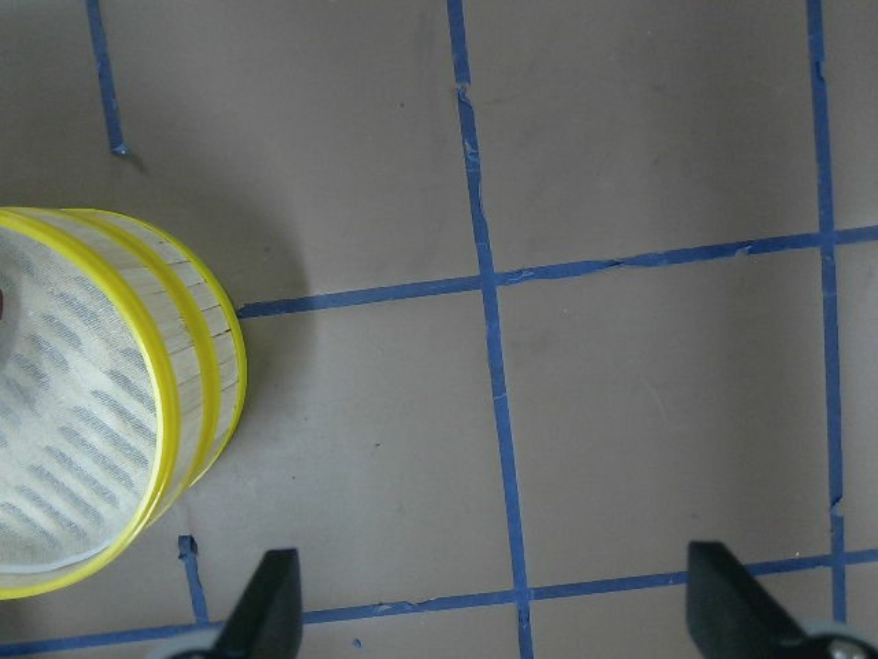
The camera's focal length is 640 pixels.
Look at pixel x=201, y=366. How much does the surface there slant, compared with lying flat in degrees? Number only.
88

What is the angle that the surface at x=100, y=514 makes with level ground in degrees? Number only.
5

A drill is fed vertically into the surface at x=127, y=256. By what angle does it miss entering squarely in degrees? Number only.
86

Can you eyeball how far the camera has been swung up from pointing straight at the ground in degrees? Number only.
9

